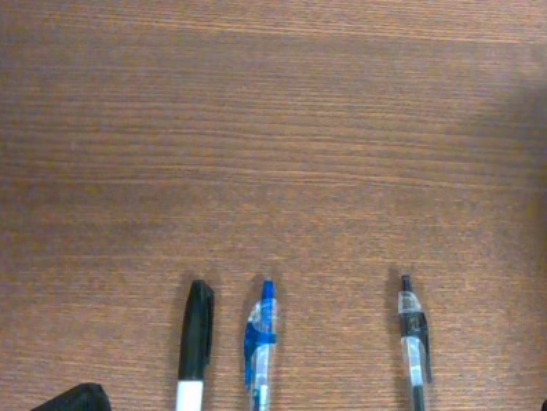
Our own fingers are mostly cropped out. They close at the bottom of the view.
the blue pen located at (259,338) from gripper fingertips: 5 inches
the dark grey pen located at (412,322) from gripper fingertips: 6 inches
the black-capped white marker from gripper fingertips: 6 inches
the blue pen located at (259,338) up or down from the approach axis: down
